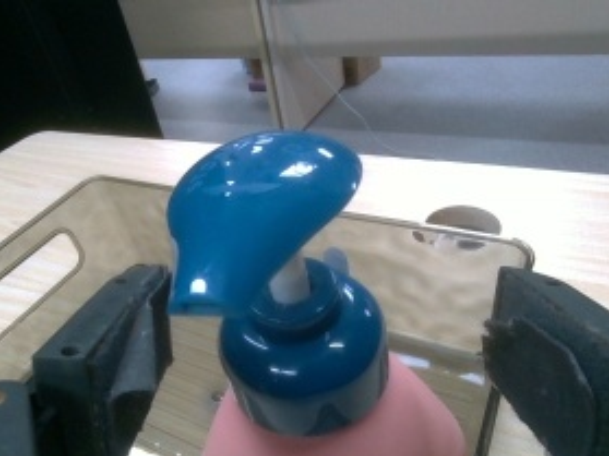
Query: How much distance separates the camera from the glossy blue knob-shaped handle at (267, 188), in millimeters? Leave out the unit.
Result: 61
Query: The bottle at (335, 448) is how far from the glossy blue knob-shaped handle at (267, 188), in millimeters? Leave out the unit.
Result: 69
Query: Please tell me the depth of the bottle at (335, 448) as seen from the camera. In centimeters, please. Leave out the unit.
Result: 10.5
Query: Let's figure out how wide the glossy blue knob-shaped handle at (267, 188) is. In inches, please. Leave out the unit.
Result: 0.7
